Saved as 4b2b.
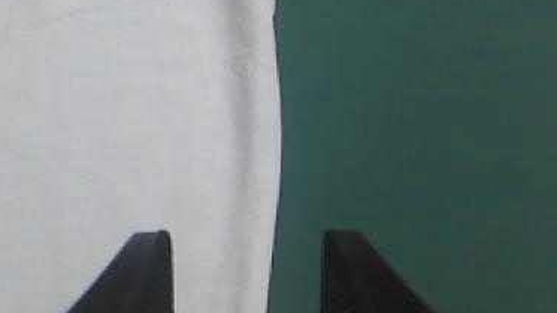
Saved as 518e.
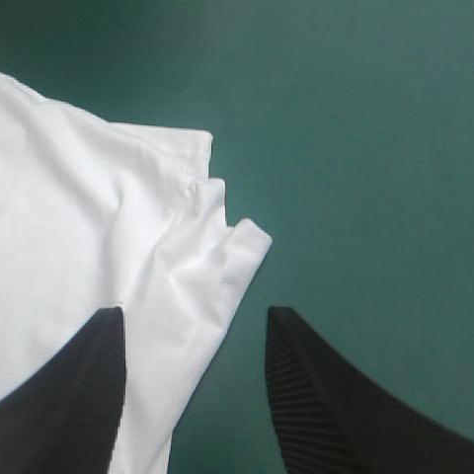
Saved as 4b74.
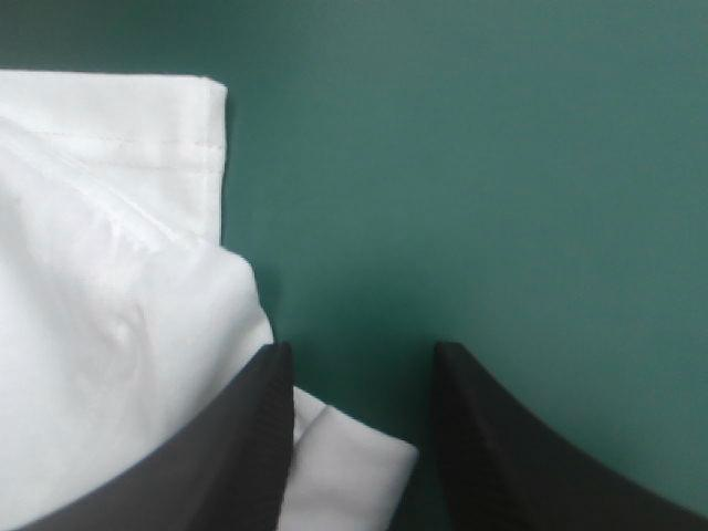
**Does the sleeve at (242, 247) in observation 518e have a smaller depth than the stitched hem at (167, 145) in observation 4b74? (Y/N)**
N.

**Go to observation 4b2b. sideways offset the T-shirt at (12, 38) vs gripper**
Left by 0.121 m.

